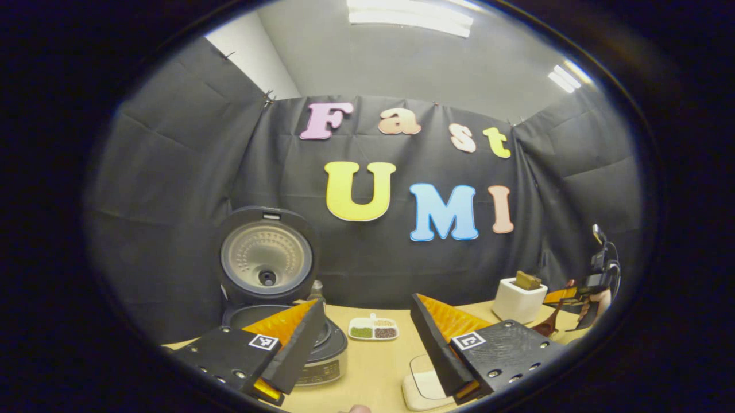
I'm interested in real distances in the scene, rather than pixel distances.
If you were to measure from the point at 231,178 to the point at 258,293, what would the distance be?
30.45 inches

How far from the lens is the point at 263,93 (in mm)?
953

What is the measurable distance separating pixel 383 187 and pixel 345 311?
0.676 meters

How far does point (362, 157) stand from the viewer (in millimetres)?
921

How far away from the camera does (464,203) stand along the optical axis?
85.0 cm

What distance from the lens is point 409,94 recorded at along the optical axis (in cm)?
200.9

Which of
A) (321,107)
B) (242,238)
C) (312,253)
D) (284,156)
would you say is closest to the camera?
(242,238)

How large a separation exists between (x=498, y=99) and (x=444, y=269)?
260.6 centimetres

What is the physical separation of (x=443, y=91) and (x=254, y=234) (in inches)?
104.32

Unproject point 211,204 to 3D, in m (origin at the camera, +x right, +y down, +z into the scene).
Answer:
(-0.746, -0.022, 0.629)

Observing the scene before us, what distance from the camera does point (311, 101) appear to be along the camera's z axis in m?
1.028

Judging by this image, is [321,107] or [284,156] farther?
[321,107]

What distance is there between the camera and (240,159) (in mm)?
839

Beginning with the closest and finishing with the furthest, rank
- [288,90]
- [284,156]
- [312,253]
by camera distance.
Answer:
[312,253]
[284,156]
[288,90]

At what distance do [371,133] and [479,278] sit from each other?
1086 mm

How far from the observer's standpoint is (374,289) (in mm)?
777

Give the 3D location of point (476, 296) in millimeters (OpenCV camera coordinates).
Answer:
(579, 536, 751)

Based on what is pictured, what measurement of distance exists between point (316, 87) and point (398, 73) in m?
1.219

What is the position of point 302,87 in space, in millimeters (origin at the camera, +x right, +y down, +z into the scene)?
(-1014, -2107, 2072)

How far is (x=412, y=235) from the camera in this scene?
826 mm

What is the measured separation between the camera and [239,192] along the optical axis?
78.7cm

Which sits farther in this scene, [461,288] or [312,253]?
[461,288]

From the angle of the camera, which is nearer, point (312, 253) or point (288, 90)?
point (312, 253)
